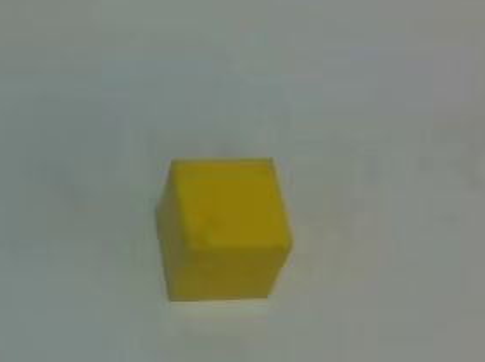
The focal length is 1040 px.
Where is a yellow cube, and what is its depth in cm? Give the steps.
Position in the image: (223, 231)
Opposite edges: (222, 160), (226, 299)
Size in the image = sqrt((226 - 222)^2 + (299 - 160)^2) = 139 px
True size: about 5.3 cm
Depth = focal length * true size / size in the image = 1040 * 5.3 / 139 = 39.7 cm
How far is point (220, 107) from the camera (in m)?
0.455
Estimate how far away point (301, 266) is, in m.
0.413
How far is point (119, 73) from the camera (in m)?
0.461
